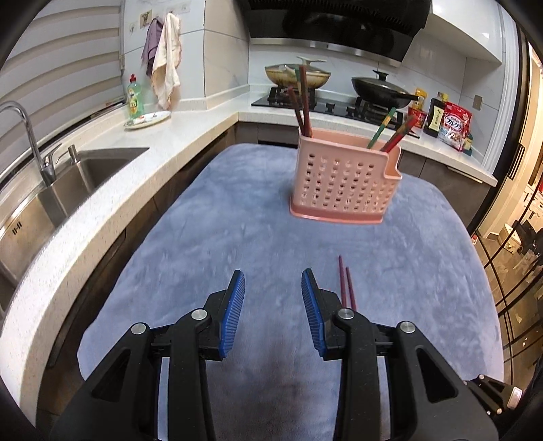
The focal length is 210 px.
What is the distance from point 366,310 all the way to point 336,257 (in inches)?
3.71

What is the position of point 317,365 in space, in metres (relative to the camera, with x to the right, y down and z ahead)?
(0.051, 0.164, 0.190)

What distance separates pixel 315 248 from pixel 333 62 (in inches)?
47.30

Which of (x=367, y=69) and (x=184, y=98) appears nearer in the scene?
(x=184, y=98)

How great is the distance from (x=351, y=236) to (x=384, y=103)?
2.619ft

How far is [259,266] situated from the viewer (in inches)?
11.35

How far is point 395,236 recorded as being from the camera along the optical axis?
348 millimetres

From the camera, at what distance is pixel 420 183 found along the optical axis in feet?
1.71

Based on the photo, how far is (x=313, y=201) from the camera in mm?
347

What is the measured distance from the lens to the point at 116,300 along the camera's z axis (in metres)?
0.21

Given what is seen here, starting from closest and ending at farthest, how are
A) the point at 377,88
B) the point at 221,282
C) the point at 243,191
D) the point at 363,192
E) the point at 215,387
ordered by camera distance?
the point at 215,387 < the point at 221,282 < the point at 363,192 < the point at 243,191 < the point at 377,88

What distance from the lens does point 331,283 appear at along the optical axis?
0.895ft

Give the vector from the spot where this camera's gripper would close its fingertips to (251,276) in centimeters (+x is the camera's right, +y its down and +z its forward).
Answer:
(-2.8, 4.1, 14.4)

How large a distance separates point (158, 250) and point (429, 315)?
433 millimetres

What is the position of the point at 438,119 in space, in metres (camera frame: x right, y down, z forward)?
(0.894, -0.543, 0.754)

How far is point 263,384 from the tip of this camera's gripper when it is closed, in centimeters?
14.7

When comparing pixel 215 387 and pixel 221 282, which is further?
pixel 221 282

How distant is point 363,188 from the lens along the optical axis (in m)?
0.32

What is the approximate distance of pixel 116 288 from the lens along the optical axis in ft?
0.76

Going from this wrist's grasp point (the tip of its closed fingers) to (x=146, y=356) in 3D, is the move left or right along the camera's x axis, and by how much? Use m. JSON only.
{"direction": "left", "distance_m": 0.045}

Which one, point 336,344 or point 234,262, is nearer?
point 336,344

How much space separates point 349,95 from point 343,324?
1.34 meters

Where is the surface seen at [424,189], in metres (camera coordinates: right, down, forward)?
(0.452, -0.093, 0.497)

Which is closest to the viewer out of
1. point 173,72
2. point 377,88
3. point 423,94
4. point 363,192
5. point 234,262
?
point 234,262

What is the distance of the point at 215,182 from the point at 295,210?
18.8cm

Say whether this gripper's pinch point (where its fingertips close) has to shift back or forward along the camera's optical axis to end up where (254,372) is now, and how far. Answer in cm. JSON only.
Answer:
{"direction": "forward", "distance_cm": 5.2}

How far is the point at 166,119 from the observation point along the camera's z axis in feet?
2.17
